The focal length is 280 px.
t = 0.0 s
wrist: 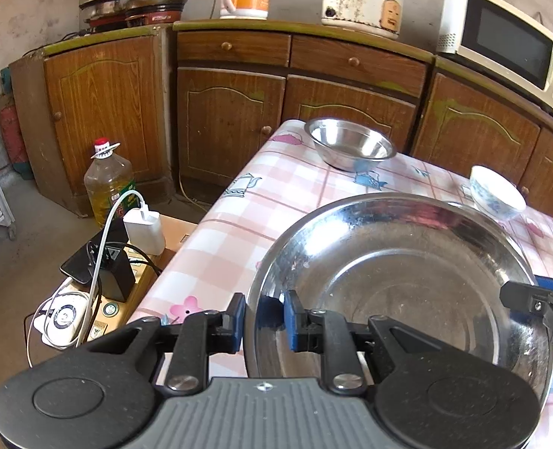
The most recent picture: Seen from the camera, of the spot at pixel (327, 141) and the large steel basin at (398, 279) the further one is the spot at pixel (327, 141).
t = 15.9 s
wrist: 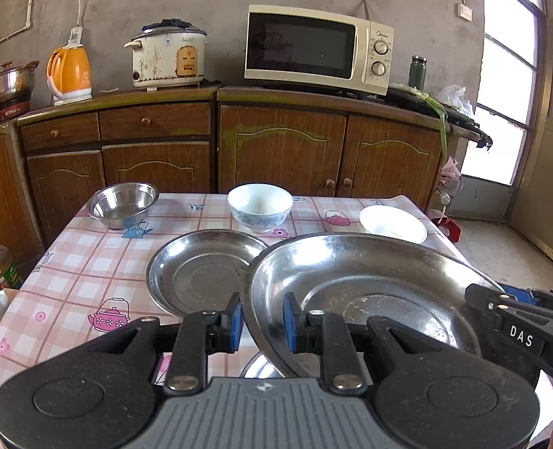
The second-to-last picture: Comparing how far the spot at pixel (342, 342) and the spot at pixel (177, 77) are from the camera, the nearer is the spot at pixel (342, 342).
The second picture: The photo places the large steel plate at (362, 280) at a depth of twenty-one centimetres.
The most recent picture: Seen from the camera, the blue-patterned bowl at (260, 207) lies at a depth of sixty centimetres.
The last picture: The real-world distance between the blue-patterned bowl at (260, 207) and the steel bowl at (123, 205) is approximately thirty-one centimetres.
